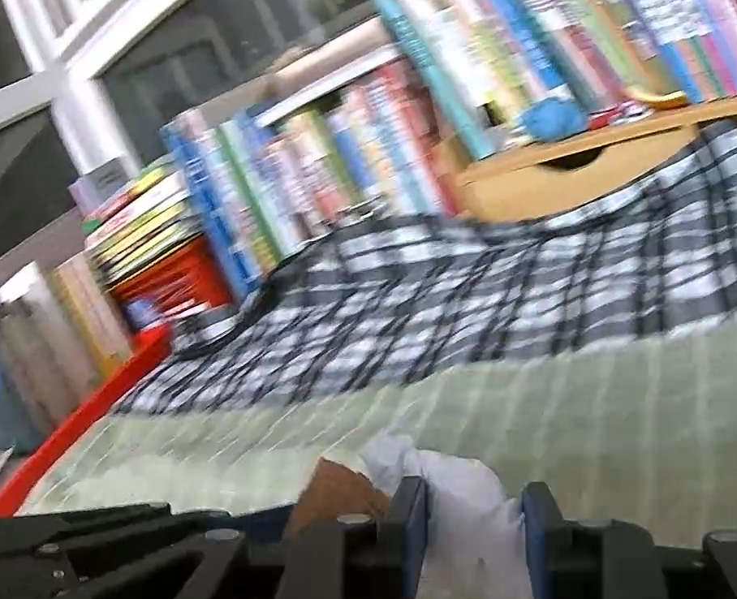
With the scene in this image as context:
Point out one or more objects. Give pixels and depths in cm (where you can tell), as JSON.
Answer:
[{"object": "crumpled white tissue", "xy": [471, 521], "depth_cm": 12.1}, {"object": "brown scrap", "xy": [341, 493]}]

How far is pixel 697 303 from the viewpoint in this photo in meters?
0.348

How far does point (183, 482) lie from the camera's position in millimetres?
457

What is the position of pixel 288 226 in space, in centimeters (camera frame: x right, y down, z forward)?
(-10.4, -9.4, 77.7)

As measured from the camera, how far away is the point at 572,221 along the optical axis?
0.551 m

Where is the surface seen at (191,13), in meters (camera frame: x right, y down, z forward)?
(-0.336, -0.516, 0.984)

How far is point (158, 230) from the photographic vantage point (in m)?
0.814

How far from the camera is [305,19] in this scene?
916 mm

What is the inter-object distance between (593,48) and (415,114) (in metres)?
0.197

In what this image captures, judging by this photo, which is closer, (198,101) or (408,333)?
(408,333)

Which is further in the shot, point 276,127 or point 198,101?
point 198,101

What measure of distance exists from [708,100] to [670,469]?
39.1cm

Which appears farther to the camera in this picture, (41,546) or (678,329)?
(678,329)

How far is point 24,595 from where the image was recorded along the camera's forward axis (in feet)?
0.429

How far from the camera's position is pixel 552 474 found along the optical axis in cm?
28.9

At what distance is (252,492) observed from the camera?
1.353 ft

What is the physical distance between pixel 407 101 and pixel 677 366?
1.346ft

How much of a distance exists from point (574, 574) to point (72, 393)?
85.8cm
